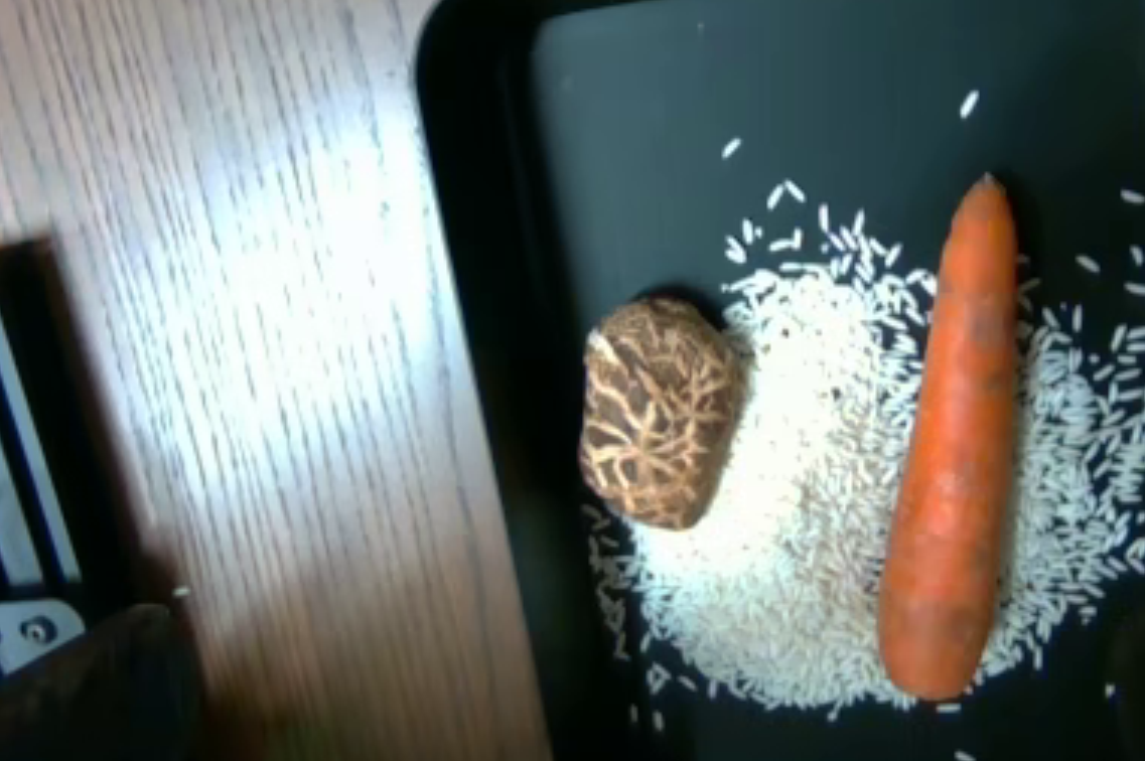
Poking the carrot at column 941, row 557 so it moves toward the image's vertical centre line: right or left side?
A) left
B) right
B)
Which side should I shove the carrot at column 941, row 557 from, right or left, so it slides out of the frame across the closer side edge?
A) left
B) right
A)
